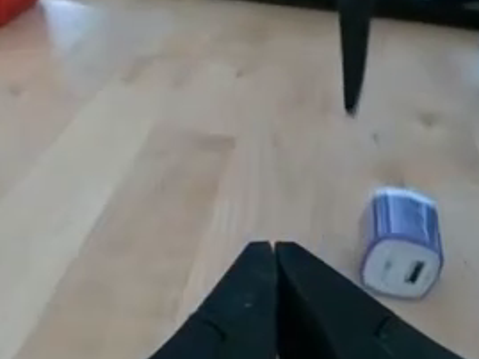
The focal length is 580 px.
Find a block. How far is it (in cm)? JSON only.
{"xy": [403, 244], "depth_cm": 21.9}
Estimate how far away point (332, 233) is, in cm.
26.3
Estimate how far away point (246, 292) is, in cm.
8.1
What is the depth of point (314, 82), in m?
0.412
